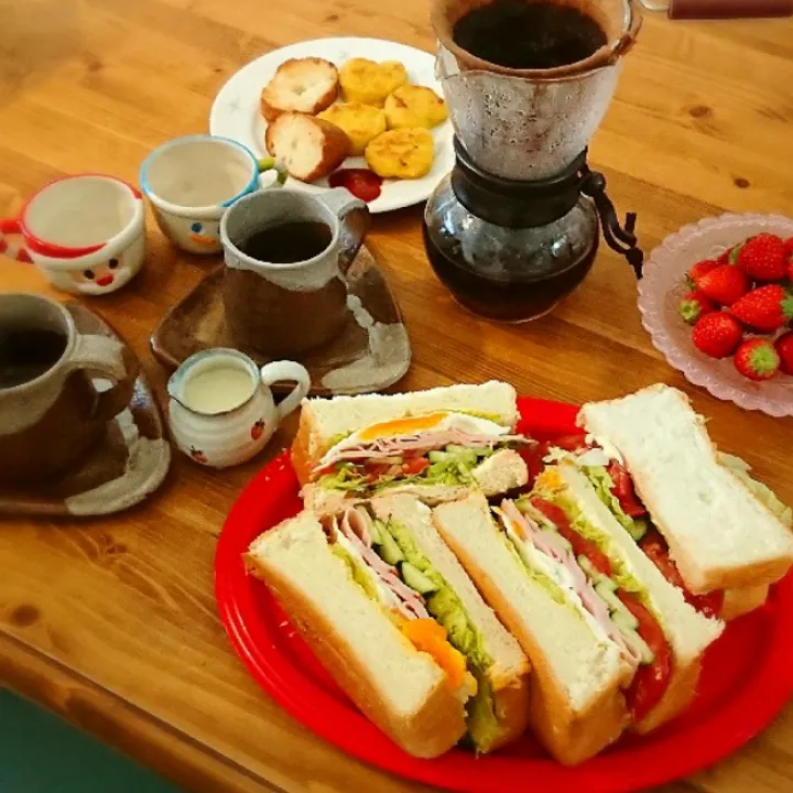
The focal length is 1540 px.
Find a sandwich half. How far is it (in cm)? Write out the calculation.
Position in the image: (582, 611)
Edge pixels: (504, 501), (656, 726)
Span in pixels = √((656 - 504)² + (726 - 501)²) = 272 px
Physical span ≈ 11.1 cm
Depth = focal length · physical span / span in pixels = 1540 · 11.1 / 272 = 62.8 cm
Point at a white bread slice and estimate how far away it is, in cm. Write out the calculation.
Position in the image: (543, 637)
Edge pixels: (457, 502), (607, 745)
Span in pixels = √((607 - 457)² + (745 - 502)²) = 286 px
Physical span ≈ 11.4 cm
Depth = focal length · physical span / span in pixels = 1540 · 11.4 / 286 = 61.4 cm
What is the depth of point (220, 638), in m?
0.65
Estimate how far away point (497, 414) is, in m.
0.69
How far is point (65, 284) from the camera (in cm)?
76.2
